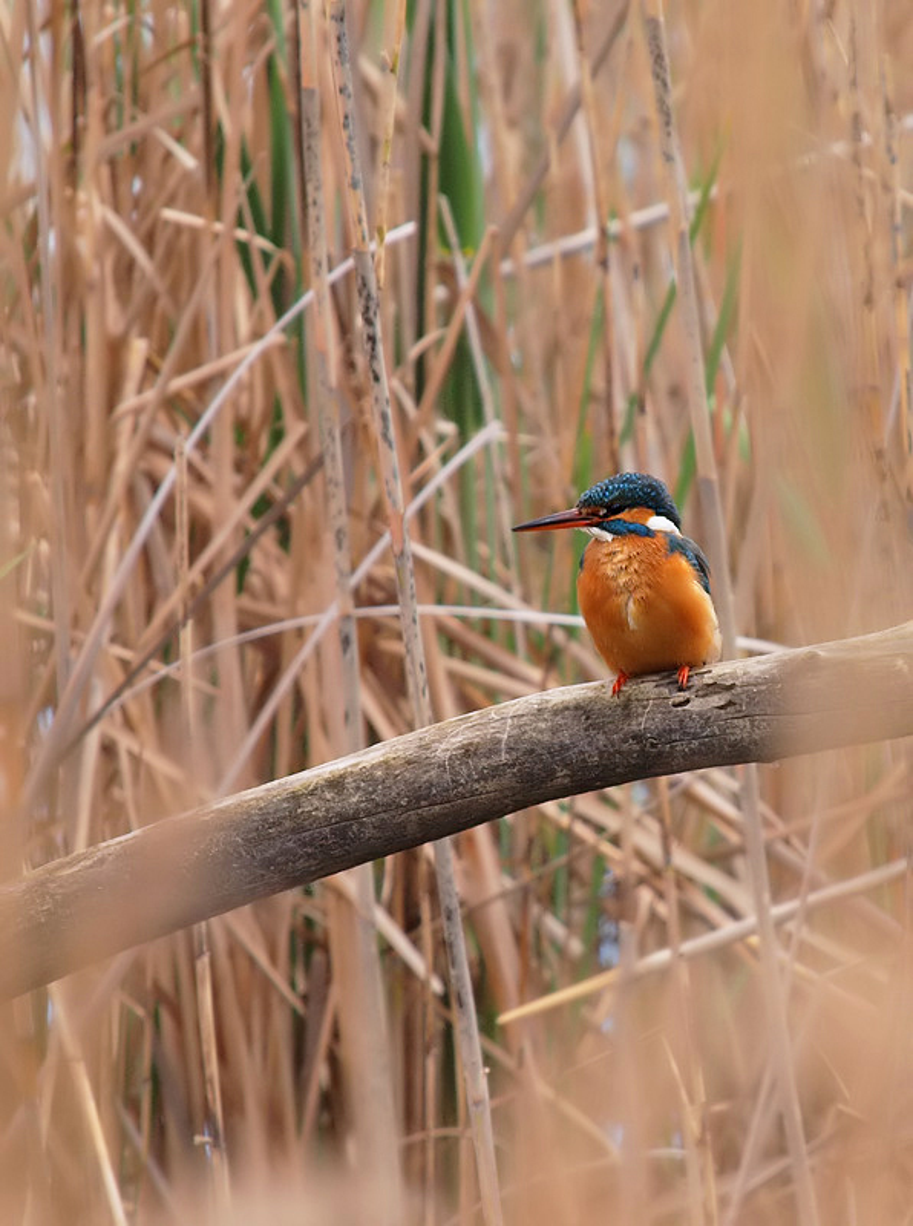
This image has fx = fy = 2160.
Please tell me the depth of the thin vertical stalk at pixel (199, 934) as seen from the camera. Roughly is fine. Reply in plain English. Answer: 1.15 m or so.
